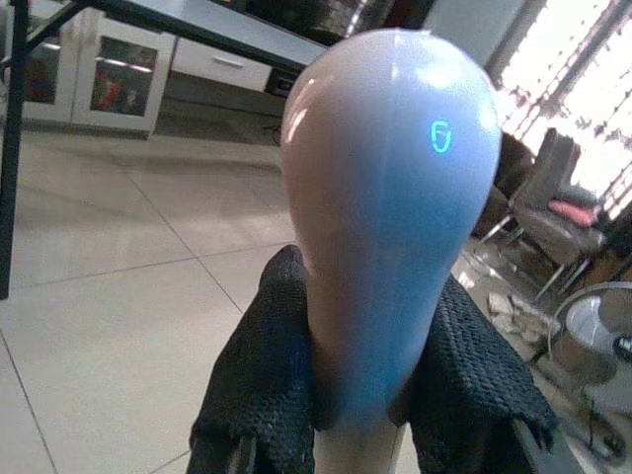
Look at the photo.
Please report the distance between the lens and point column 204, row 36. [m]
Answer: It's roughly 0.775 m from the lens.
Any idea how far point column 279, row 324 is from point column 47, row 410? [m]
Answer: I'd say 0.902 m.
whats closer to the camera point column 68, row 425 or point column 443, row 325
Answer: Point column 443, row 325 is closest.
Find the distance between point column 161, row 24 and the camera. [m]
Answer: The camera is 0.717 m from point column 161, row 24.
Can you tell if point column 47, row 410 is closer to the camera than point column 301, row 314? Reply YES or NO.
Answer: NO
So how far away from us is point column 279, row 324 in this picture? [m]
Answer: 0.065 m from the camera.
